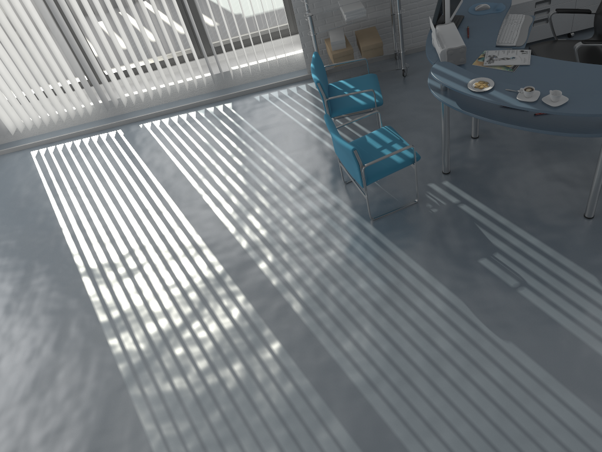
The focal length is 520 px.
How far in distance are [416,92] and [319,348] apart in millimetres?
2803

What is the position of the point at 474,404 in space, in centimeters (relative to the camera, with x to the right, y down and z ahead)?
(94, 97, 282)

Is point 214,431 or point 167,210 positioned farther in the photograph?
point 167,210

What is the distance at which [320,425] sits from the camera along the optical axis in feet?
9.59

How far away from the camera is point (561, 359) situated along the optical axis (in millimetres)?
2888

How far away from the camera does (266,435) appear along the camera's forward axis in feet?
9.66

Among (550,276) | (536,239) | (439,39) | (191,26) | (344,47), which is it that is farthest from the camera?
(191,26)

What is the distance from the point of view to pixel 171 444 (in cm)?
303

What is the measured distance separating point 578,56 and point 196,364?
136 inches

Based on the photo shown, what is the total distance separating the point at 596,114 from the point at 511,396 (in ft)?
5.28

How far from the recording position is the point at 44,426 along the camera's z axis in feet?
10.8

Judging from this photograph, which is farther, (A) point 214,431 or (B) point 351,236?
(B) point 351,236

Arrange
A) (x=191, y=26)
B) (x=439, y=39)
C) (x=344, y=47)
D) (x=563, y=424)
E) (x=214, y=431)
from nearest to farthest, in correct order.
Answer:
(x=563, y=424)
(x=214, y=431)
(x=439, y=39)
(x=344, y=47)
(x=191, y=26)

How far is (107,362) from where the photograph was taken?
3527 mm

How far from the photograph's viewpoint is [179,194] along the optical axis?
463cm

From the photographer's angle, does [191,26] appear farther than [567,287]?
Yes

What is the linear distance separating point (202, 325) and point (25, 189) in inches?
112

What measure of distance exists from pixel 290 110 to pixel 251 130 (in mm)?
450

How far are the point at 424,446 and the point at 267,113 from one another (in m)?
3.52

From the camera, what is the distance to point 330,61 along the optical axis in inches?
200

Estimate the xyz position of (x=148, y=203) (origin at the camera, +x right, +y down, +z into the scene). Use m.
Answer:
(-1.35, -0.20, 4.63)

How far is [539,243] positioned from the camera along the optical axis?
3454mm

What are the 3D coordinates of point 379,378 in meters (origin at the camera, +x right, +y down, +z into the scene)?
(0.46, 0.89, 3.04)
